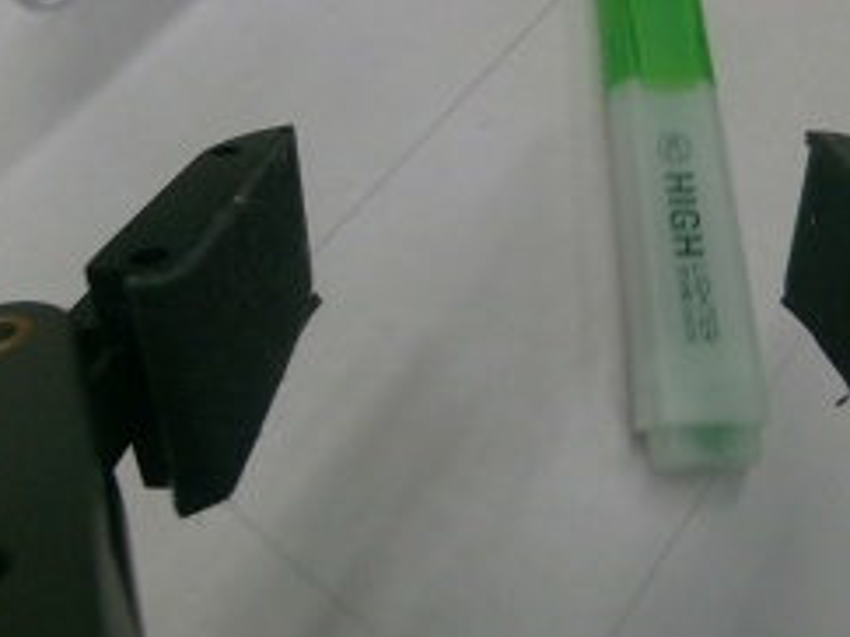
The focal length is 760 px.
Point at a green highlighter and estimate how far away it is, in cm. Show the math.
Pixel: (680, 239)
Opposite edges: (616, 211), (731, 202)
Apparent span = √((731 − 616)² + (211 − 202)²) = 115 px
Physical span ≈ 2.3 cm
Depth = focal length × physical span ÷ apparent span = 760 × 2.3 ÷ 115 = 15.2 cm
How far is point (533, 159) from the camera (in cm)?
17.3
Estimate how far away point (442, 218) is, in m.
0.166
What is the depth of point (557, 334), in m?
0.158
